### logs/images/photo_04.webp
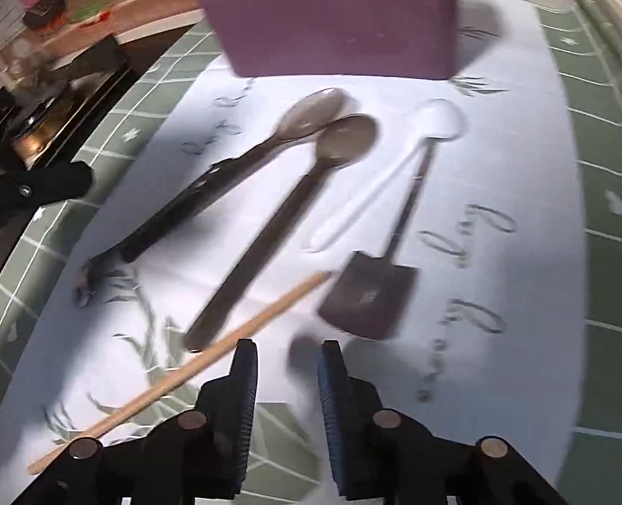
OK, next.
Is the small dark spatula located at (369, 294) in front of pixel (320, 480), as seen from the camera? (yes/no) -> no
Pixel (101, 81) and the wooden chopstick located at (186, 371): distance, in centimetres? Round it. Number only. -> 37
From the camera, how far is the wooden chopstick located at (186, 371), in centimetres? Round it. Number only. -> 15
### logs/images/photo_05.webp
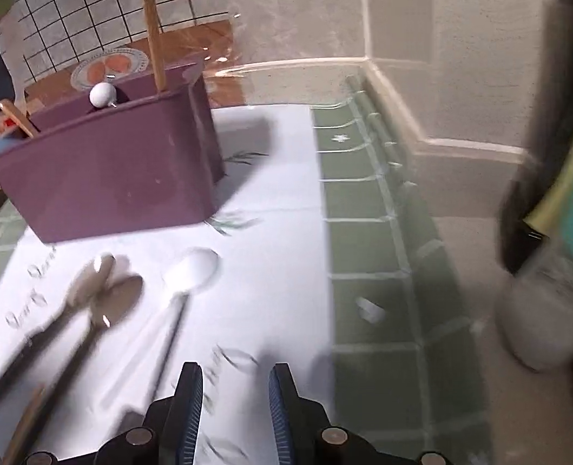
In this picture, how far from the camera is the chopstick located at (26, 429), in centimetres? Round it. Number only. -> 13
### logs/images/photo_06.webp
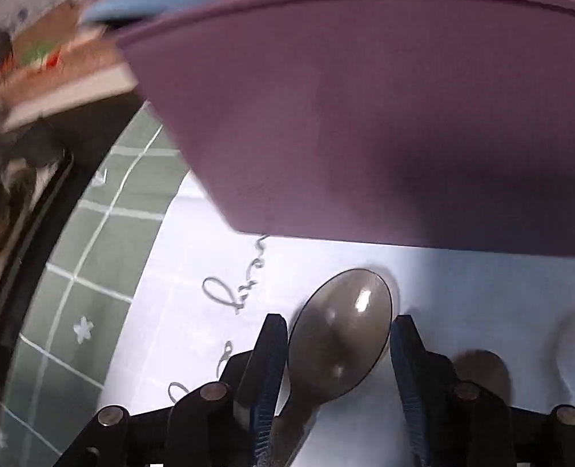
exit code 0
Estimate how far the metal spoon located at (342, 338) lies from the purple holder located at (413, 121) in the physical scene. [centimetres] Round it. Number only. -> 8
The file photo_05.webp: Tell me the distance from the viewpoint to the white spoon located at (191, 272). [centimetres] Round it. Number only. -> 21
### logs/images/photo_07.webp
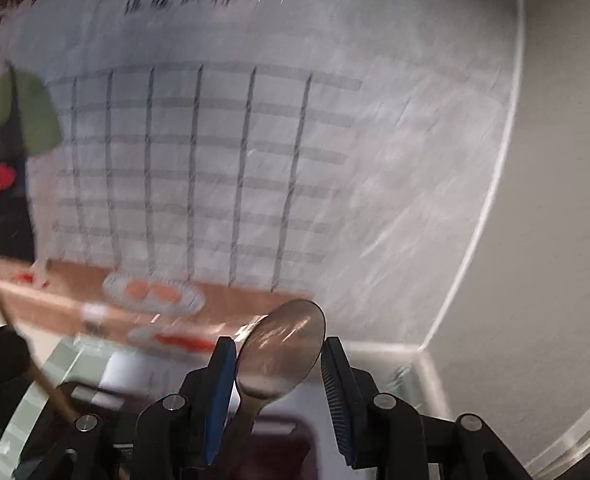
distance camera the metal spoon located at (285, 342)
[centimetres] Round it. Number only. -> 12
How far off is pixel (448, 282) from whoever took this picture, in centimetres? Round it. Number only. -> 28
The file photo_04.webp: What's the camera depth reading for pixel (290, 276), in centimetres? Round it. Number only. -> 16
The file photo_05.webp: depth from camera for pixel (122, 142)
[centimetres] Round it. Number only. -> 19
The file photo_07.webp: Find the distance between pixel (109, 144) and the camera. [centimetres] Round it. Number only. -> 21
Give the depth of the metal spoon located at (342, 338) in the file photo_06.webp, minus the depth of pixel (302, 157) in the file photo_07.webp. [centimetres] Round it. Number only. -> -11
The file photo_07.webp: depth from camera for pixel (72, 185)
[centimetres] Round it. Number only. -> 23
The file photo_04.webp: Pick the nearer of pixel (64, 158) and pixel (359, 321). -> pixel (359, 321)
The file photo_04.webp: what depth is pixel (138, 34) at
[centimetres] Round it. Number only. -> 43
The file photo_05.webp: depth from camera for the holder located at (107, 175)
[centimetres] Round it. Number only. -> 21
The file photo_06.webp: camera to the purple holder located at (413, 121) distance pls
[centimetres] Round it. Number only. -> 9
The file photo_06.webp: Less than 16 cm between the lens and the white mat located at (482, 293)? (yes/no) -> yes
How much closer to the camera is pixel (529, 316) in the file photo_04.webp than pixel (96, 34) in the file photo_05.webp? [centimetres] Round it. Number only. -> 18
